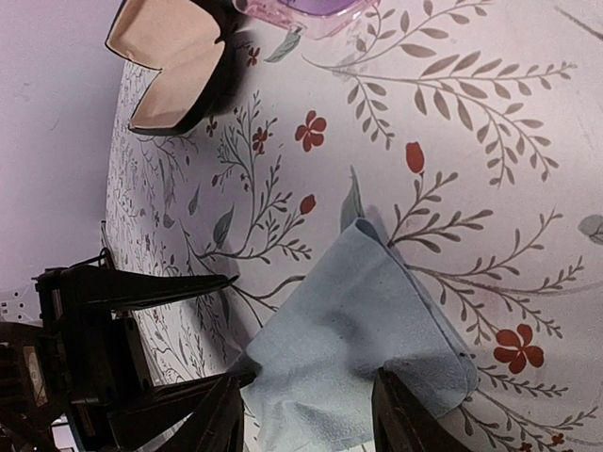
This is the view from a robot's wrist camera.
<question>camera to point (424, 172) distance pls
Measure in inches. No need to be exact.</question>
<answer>4</answer>
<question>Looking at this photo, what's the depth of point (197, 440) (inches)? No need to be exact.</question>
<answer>2</answer>
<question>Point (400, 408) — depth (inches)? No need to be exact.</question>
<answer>3</answer>
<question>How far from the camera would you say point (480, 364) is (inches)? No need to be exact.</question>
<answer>3</answer>
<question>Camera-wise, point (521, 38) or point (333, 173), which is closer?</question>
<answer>point (521, 38)</answer>
